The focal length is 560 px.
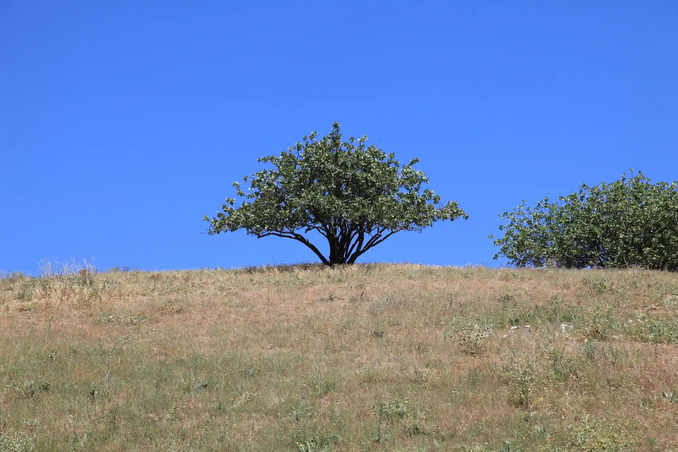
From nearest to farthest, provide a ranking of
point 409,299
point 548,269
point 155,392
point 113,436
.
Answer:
point 113,436 < point 155,392 < point 409,299 < point 548,269

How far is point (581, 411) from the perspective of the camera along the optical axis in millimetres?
10547

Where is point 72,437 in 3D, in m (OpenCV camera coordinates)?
(-4.98, 3.95, 10.44)

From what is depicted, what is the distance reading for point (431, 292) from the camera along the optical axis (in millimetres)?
23062

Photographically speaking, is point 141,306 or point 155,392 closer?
point 155,392

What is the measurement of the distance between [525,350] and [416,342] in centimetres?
334

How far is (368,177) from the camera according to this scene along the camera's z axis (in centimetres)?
3284

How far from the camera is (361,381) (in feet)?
43.1

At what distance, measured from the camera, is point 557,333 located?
51.2ft

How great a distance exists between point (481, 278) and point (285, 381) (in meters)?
15.1

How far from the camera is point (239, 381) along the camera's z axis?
13.6 meters

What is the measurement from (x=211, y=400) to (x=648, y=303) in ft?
50.5

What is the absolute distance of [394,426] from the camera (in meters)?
10.5

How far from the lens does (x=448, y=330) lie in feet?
56.7

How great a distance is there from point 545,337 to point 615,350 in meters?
2.38

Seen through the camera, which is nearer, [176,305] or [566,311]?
[566,311]

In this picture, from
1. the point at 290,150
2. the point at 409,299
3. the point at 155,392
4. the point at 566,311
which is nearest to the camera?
the point at 155,392

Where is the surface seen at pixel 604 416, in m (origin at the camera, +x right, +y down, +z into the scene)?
(4.85, 3.48, 10.20)

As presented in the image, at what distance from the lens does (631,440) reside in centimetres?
916

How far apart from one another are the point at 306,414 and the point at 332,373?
2525 mm

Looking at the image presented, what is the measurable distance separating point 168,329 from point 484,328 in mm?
10526

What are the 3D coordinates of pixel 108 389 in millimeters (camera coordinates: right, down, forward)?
(-5377, 3814, 13031)

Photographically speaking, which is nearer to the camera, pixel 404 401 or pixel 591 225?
pixel 404 401
